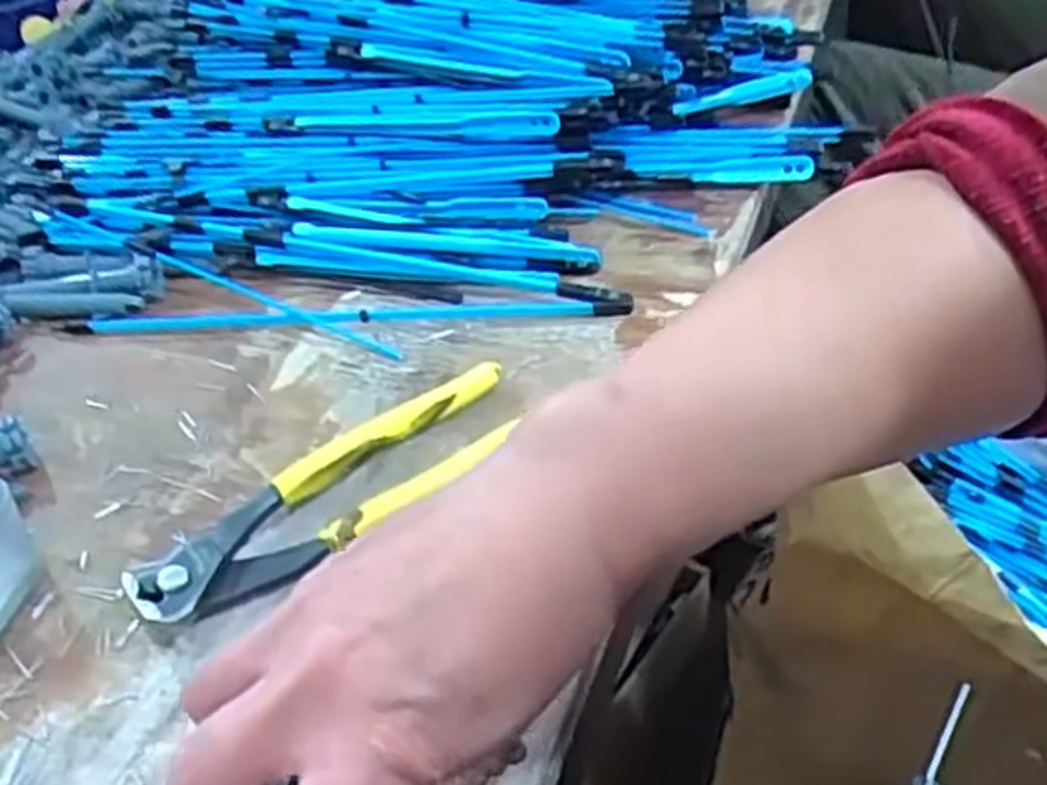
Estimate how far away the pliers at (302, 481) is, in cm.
38.3
